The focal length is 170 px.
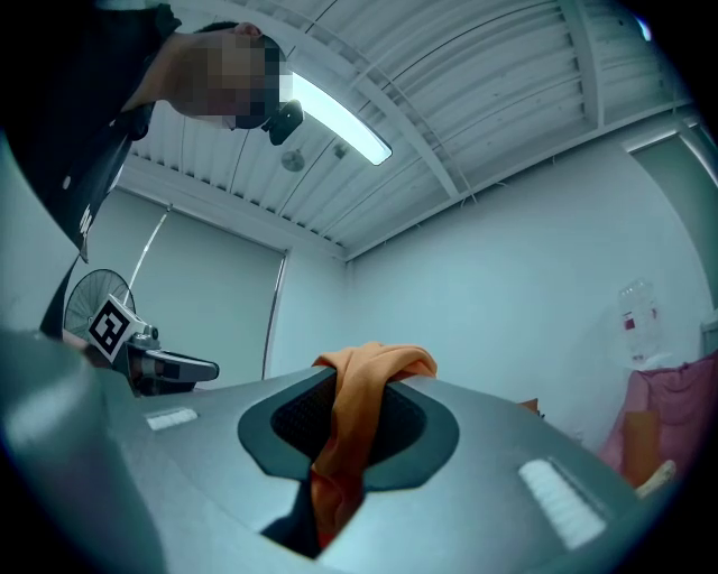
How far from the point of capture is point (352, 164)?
1445mm

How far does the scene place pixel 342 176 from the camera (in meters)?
1.578

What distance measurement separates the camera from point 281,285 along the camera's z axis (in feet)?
6.639

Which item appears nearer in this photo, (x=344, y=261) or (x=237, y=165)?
(x=237, y=165)

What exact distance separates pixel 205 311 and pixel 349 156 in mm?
2171

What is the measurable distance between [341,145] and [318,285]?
1705 millimetres

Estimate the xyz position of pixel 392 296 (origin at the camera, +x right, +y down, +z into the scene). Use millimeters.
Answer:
(389, 144, 2011)

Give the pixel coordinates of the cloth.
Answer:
(351, 432)

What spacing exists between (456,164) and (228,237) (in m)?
2.663

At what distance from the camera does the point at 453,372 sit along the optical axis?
1.249 m

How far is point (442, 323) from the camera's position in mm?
1470

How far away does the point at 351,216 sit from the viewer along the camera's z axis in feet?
6.934

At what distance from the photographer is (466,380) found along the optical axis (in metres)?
1.150

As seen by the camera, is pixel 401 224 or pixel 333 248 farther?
pixel 333 248

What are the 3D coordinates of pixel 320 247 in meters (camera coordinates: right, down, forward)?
(-0.577, -0.549, 2.412)

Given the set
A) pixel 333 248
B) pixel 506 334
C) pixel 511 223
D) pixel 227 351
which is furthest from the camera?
pixel 333 248

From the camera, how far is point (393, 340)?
181.6 cm

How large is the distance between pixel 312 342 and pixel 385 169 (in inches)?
83.98
